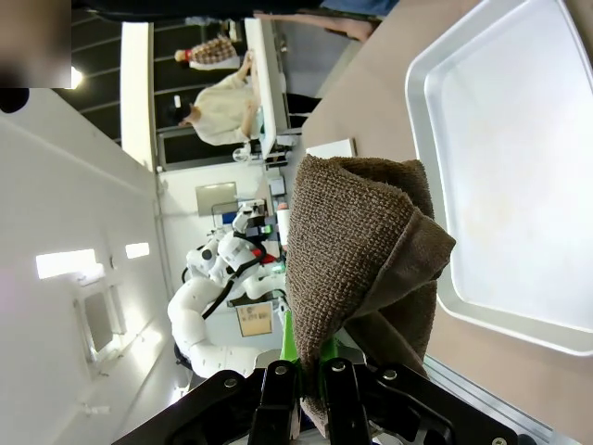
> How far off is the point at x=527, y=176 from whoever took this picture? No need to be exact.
about 29 centimeters
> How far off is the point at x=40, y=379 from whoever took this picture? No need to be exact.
about 155 centimeters
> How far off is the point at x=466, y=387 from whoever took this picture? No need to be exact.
about 44 centimeters
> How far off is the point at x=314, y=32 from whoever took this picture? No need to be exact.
about 334 centimeters
